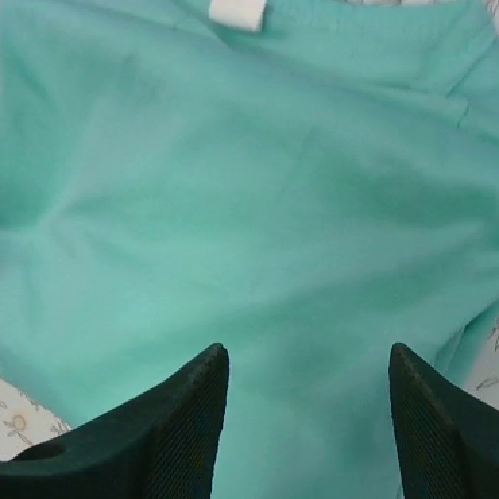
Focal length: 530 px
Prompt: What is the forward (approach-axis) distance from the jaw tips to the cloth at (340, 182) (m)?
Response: around 0.058 metres

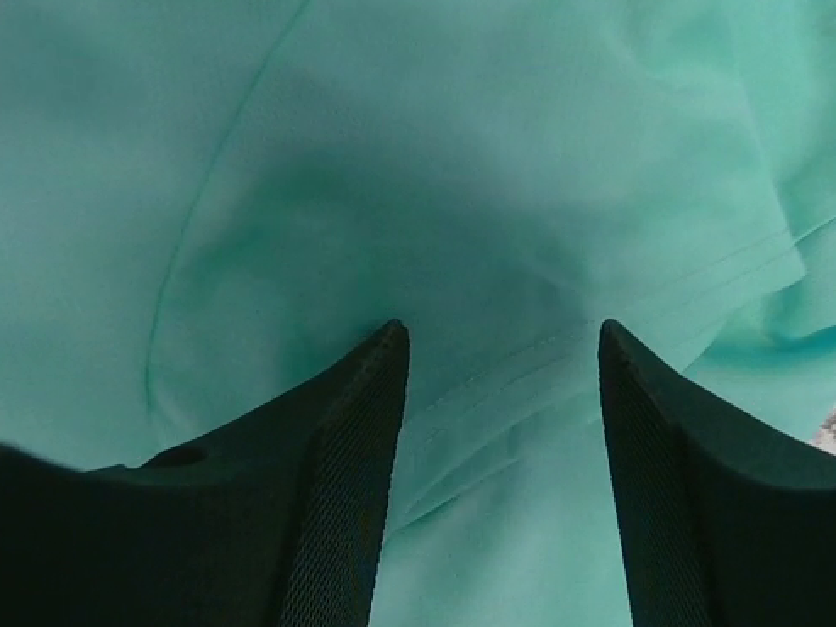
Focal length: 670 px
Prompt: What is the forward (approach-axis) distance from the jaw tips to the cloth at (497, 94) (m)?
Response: around 0.034 metres

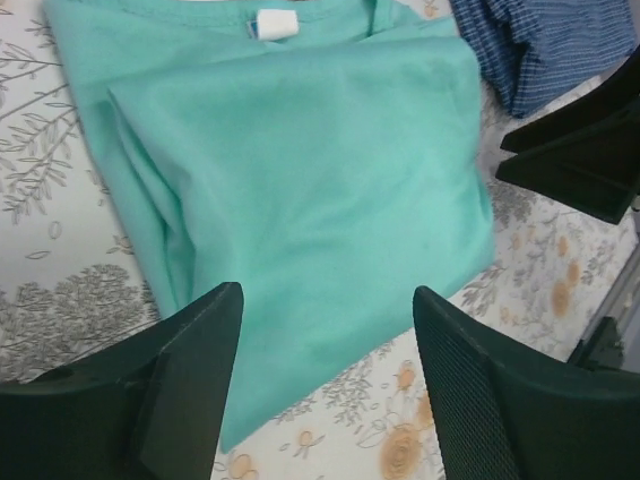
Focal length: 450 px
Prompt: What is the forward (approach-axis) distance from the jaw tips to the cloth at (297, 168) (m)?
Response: around 0.093 metres

